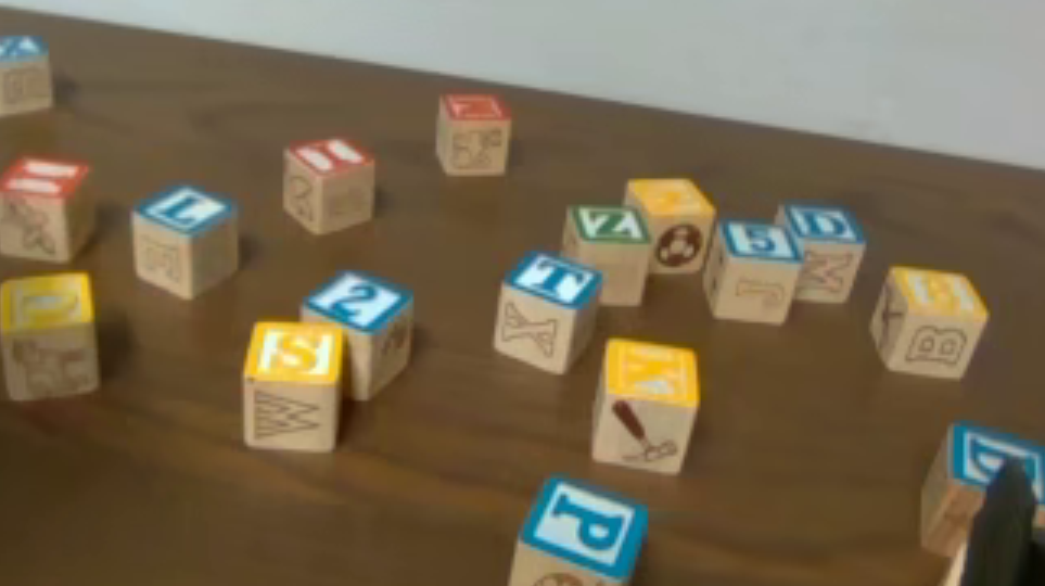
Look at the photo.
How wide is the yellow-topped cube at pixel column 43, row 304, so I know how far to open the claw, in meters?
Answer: 0.029
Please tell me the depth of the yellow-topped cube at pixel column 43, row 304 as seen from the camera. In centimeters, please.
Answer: 35.4
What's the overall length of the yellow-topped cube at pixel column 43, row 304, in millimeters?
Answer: 41
